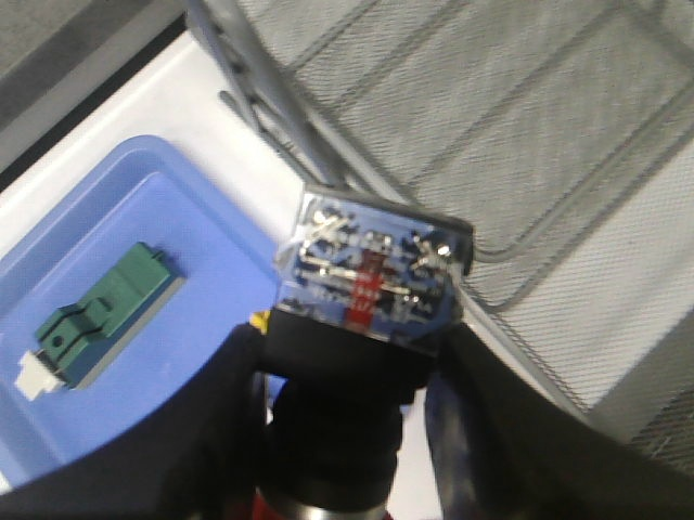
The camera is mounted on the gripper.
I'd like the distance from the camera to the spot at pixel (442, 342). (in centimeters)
10.7 cm
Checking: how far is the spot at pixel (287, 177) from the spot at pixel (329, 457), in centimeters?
38.1 cm
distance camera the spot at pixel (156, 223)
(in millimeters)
471 mm
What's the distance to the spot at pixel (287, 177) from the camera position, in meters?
0.467 m
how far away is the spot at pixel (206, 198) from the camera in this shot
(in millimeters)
442 mm
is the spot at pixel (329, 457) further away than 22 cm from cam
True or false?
false
